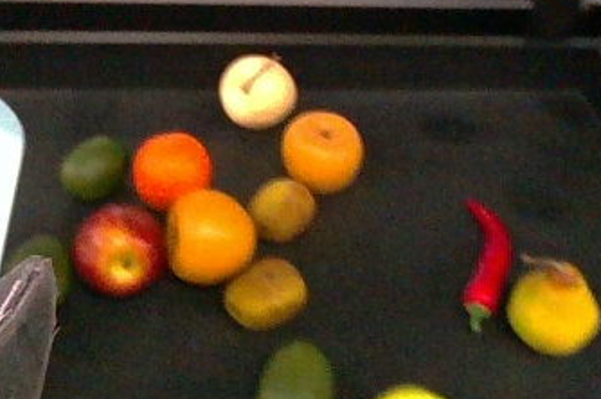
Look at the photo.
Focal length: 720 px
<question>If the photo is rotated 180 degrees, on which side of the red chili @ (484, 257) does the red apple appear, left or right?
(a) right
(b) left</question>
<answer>a</answer>
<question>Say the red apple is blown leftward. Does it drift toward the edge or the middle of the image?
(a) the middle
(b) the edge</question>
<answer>b</answer>
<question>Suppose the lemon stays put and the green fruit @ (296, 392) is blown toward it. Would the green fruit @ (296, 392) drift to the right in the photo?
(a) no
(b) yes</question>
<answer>b</answer>
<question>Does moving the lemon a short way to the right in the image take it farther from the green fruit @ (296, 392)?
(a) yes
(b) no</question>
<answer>a</answer>
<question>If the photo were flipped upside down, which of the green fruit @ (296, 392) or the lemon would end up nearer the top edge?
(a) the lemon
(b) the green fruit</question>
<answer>b</answer>
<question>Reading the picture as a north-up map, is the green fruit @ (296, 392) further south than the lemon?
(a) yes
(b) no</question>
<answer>a</answer>
